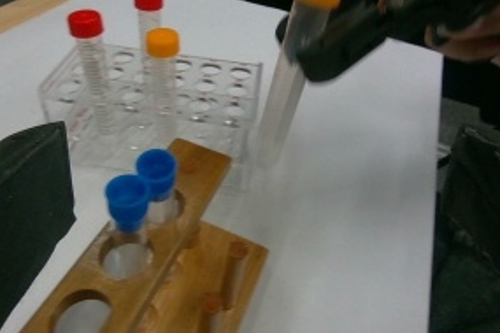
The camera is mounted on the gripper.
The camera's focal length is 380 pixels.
To move the blue cap at (x=155, y=162) off the picture by the shortest route, should it be slid right or left?
Answer:
Left
To move the blue cap at (x=155, y=162) off the picture by the shortest route, should it be slid right or left?
Answer:
Left
